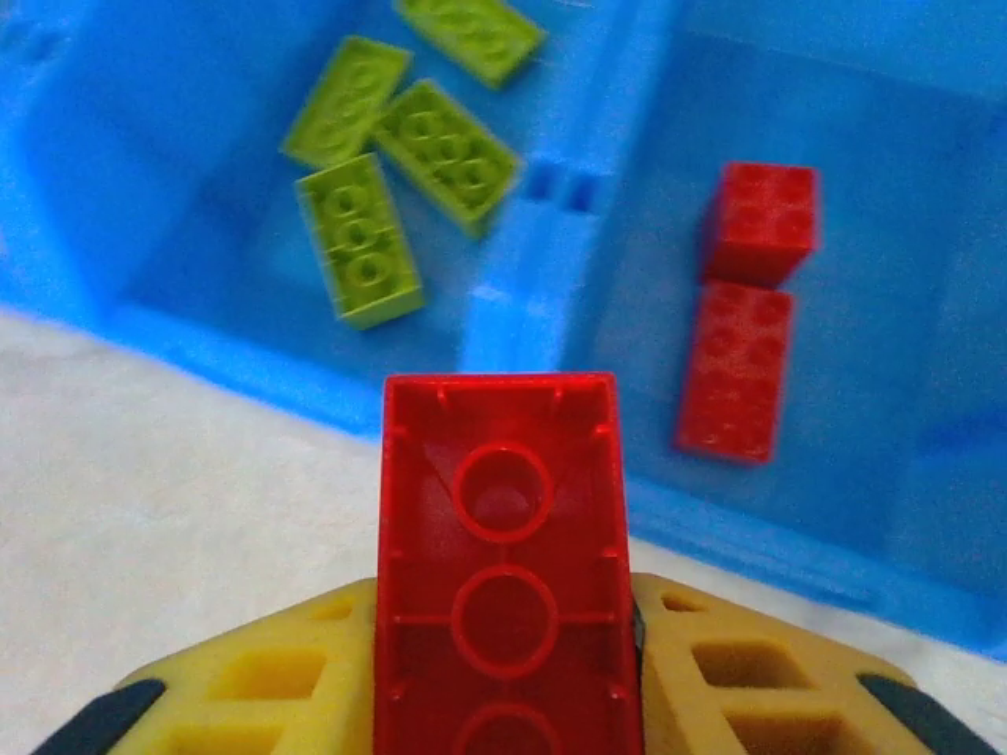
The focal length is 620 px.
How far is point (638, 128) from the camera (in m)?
0.149
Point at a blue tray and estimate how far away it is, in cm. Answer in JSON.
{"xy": [151, 227], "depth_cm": 21.6}
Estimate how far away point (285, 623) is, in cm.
7.5
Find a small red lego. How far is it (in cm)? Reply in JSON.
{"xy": [767, 203], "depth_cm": 21.3}
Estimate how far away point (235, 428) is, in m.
0.253
